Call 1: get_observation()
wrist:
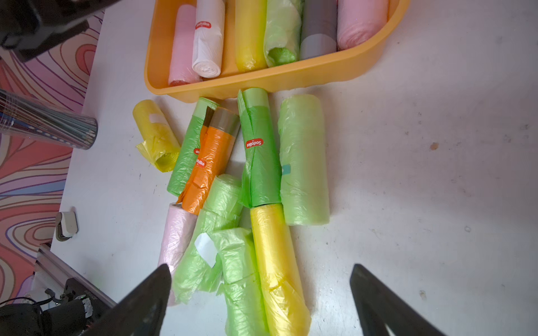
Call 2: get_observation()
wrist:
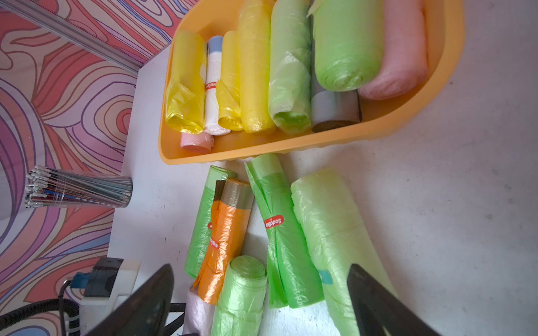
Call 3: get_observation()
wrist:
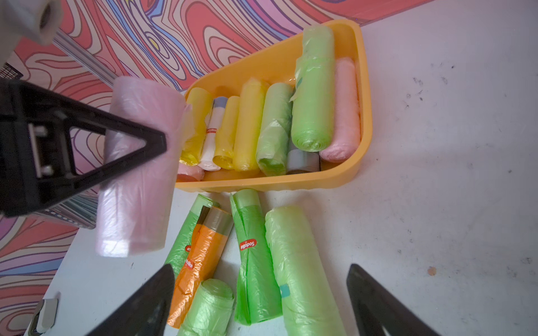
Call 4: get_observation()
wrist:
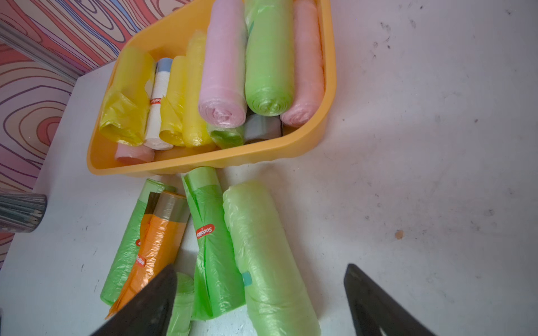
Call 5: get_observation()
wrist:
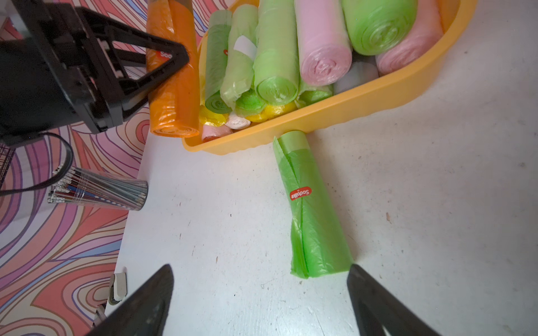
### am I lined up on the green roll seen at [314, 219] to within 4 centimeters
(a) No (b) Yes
a

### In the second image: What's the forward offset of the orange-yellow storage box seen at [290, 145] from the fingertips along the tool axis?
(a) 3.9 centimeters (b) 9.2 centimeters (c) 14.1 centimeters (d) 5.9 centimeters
b

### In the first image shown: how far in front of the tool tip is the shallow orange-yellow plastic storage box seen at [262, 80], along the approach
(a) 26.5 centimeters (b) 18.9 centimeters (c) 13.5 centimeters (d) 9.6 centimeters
b

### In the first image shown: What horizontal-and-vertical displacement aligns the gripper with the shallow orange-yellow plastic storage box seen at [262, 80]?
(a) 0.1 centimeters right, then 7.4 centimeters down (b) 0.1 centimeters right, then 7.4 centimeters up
b

